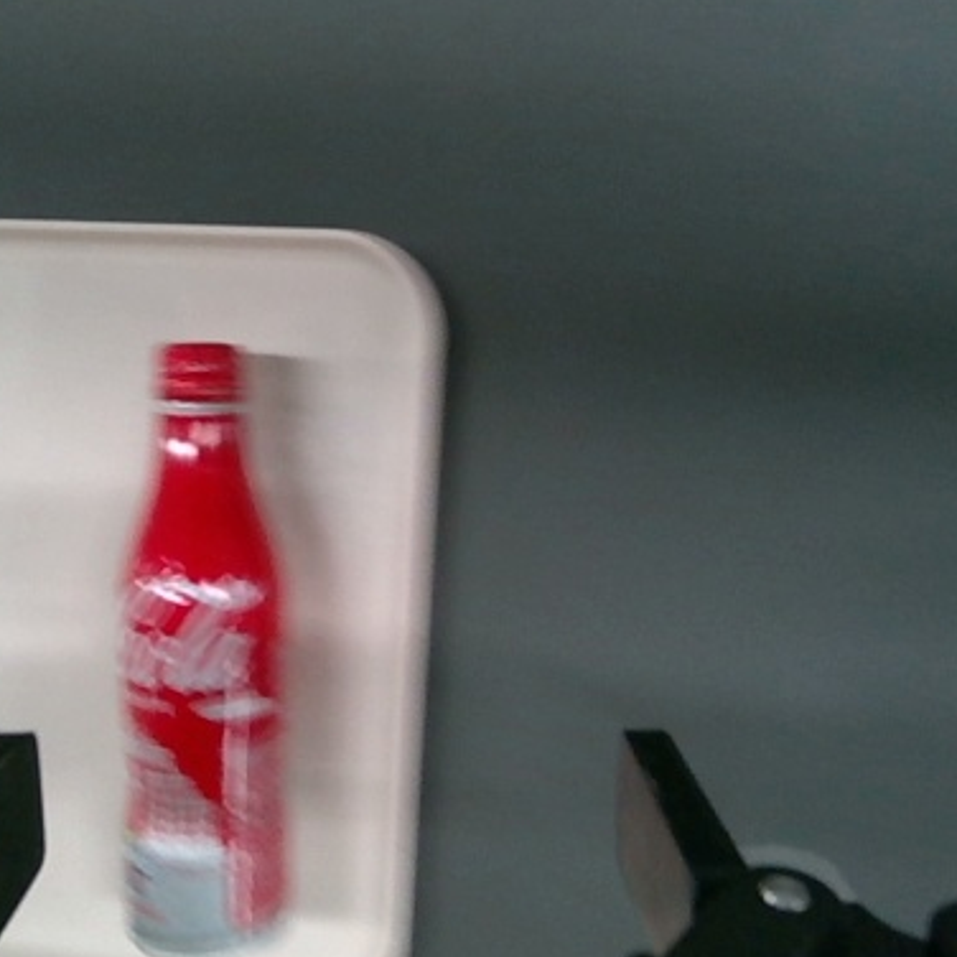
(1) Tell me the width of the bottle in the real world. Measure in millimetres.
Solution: 48 mm
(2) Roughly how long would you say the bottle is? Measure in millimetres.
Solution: 195 mm
